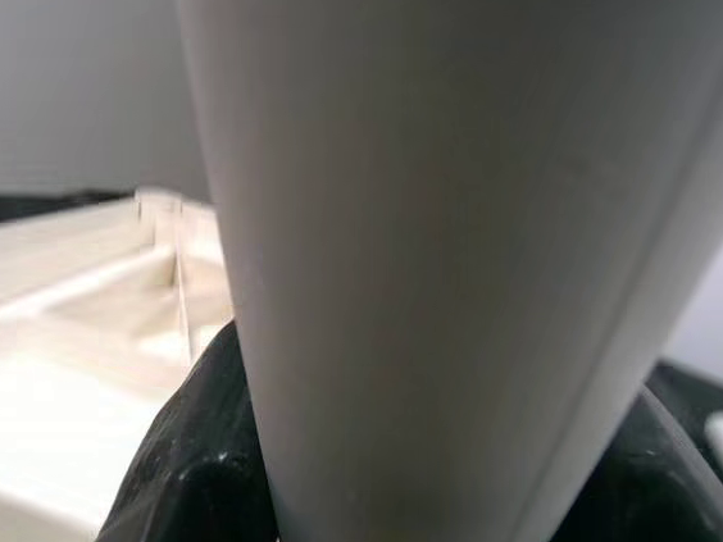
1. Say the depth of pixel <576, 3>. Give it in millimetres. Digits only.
38
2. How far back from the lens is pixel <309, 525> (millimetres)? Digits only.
61
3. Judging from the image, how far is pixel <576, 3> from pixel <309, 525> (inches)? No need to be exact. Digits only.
2
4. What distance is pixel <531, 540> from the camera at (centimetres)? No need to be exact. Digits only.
6
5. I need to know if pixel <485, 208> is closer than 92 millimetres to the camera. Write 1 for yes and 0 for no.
1
